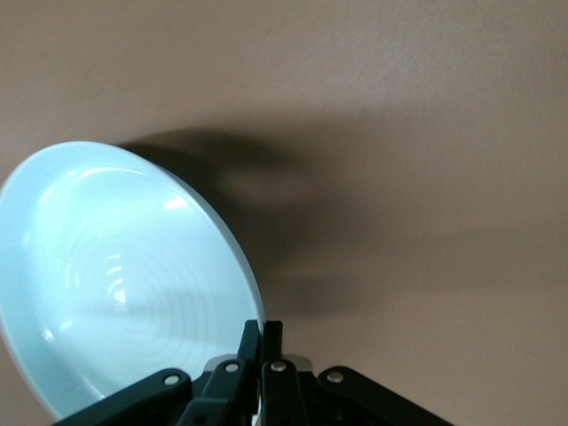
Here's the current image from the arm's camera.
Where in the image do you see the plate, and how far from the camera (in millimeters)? (115, 275), 174 mm
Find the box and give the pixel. can't see any box
